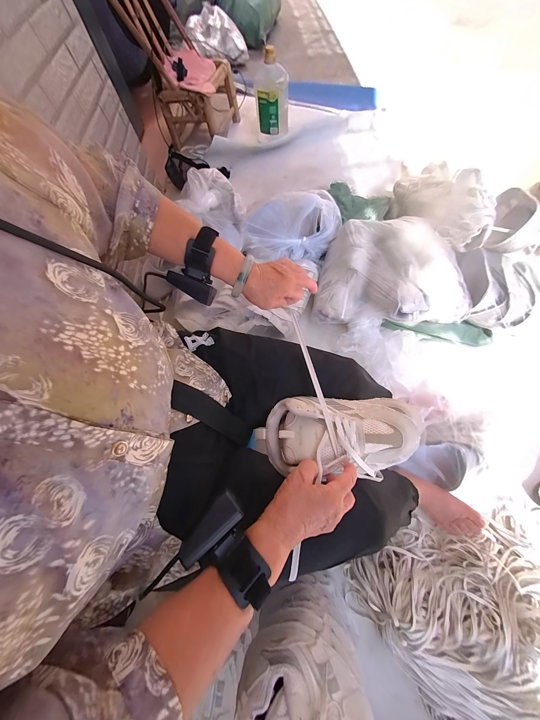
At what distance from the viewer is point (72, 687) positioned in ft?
0.509

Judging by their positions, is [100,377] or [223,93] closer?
[100,377]

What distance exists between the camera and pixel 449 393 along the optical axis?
0.827m

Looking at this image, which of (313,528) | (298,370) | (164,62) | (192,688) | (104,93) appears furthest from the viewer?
(164,62)

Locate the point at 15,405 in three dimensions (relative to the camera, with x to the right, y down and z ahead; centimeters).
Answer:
(-14.0, 2.5, 13.5)

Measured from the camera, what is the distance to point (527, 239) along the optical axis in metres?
0.741

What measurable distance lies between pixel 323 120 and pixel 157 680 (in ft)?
6.841

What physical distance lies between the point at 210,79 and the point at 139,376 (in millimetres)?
1713

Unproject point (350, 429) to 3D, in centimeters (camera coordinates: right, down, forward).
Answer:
(11.6, 10.1, 35.3)

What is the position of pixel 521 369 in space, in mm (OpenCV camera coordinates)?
(825, 30, 801)

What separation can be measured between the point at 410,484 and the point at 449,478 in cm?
14.2

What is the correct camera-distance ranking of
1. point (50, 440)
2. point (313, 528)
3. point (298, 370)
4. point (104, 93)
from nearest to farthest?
1. point (50, 440)
2. point (313, 528)
3. point (298, 370)
4. point (104, 93)

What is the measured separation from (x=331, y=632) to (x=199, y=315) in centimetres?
74.1

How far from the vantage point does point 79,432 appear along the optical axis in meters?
0.150

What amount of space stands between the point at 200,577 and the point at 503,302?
3.275 feet

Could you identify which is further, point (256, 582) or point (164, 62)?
point (164, 62)

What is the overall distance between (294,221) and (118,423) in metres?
0.823

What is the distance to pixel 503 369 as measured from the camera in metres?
0.823

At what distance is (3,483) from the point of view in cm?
13.1

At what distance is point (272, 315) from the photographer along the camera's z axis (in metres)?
0.719

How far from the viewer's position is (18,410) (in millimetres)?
135

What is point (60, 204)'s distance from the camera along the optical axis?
183 mm

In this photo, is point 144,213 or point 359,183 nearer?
point 144,213
